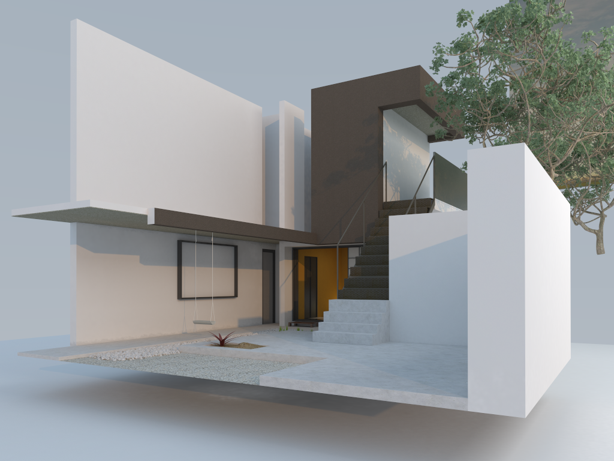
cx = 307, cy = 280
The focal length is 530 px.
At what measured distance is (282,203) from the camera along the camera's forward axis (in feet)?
44.7

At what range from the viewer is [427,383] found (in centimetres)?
551

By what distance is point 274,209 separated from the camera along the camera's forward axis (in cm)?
1474

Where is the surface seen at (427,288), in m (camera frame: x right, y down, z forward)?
(2.08, 0.13, 9.12)

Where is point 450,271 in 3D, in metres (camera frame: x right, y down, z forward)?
(2.42, -0.15, 8.91)

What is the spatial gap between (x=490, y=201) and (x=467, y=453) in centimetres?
267

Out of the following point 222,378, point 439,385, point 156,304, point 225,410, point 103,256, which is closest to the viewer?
point 439,385

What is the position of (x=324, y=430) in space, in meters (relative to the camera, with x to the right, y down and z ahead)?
(0.21, 1.83, 6.48)

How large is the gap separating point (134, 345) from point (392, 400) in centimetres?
575

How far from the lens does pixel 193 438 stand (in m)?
6.13

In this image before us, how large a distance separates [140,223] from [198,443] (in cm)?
500

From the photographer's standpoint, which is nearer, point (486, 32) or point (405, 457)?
point (405, 457)

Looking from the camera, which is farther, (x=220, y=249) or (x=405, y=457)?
(x=220, y=249)

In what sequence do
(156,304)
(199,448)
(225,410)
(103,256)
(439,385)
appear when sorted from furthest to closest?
(156,304)
(103,256)
(225,410)
(199,448)
(439,385)

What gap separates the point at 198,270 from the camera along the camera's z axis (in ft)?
39.4

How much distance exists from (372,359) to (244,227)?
4308 mm

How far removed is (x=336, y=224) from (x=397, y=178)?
1.99m

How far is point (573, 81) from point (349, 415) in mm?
7562

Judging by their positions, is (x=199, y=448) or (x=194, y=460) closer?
(x=194, y=460)

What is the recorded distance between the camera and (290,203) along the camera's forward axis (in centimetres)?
1384

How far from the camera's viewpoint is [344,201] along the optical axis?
1235 centimetres

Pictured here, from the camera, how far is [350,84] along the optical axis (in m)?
12.3

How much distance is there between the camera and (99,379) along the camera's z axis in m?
9.95
